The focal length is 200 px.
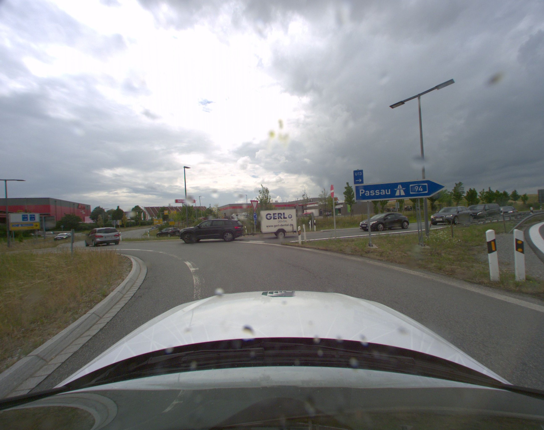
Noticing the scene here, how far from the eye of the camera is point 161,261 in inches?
296

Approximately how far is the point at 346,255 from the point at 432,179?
198 inches

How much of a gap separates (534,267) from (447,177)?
4.20 metres

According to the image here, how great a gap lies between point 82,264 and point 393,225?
60.8 feet

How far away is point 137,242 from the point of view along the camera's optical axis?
19702 mm

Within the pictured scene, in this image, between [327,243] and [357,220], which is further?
[357,220]

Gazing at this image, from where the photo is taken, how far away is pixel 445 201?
52.7 m

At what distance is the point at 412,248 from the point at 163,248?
12.7 metres

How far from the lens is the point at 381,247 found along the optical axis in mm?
8539

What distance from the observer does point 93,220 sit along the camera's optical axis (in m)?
79.4

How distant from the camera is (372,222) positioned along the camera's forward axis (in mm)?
16268

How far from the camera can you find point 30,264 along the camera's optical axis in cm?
703

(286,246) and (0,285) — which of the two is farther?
(286,246)

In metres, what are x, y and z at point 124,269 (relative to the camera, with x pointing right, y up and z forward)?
(-4.60, -1.67, 6.19)

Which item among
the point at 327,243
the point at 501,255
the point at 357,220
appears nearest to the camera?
the point at 501,255

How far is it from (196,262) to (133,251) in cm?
670

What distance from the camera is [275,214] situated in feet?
49.3

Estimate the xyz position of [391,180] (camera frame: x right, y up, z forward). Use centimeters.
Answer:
(513, 144, 900)

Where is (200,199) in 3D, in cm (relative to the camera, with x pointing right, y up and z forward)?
(-1968, 372, 5290)

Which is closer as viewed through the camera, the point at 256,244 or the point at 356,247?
the point at 356,247

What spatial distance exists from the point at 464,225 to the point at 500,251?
10843 millimetres

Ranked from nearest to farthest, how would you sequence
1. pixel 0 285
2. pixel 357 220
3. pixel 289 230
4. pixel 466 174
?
1. pixel 0 285
2. pixel 466 174
3. pixel 289 230
4. pixel 357 220

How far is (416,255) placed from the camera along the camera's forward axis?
6886 mm
